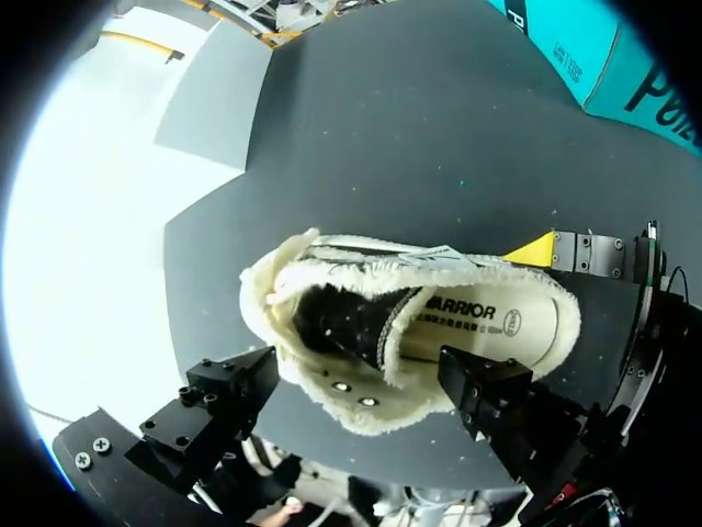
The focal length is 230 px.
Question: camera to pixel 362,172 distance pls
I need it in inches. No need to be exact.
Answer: 8 inches

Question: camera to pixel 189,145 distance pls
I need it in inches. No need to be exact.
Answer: 7 inches

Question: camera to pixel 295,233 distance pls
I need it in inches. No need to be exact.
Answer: 9 inches

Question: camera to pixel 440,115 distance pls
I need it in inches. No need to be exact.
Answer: 6 inches

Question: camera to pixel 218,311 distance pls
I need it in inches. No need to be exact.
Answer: 12 inches

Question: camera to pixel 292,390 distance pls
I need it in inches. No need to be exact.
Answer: 9 inches

